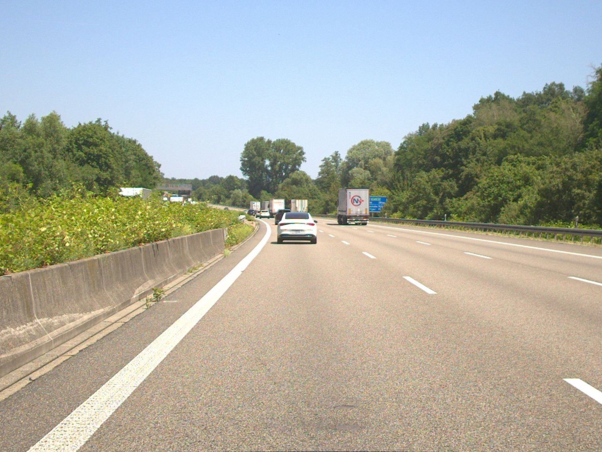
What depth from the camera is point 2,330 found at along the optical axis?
1207cm

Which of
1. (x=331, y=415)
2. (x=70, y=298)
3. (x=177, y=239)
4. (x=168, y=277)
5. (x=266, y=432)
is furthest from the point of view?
(x=177, y=239)

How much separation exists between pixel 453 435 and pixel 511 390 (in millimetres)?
2302

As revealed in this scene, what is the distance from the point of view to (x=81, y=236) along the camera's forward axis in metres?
16.9

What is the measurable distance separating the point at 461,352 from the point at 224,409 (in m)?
4.61

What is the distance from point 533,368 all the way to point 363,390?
7.65ft

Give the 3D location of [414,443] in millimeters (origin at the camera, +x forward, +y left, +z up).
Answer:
(8574, -756, -1435)

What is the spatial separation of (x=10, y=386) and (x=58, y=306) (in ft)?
11.5

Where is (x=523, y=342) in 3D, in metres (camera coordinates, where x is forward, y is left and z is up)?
(14.93, -2.59, -1.35)

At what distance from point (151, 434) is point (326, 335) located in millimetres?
7266

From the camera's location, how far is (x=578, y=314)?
746 inches

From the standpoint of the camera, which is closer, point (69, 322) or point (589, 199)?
point (69, 322)

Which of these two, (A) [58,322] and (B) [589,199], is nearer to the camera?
(A) [58,322]

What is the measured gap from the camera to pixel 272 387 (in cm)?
1120

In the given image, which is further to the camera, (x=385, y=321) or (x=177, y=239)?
(x=177, y=239)

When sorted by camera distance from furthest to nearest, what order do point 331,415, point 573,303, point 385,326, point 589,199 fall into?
point 589,199
point 573,303
point 385,326
point 331,415

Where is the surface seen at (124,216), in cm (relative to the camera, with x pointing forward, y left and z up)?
(2256, 308, 17)

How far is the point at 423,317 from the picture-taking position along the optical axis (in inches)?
721

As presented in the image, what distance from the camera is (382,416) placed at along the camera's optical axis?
31.8ft

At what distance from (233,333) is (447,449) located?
25.8 feet

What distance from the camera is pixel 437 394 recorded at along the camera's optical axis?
10.8m

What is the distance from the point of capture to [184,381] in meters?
11.5

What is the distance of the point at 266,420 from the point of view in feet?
31.1
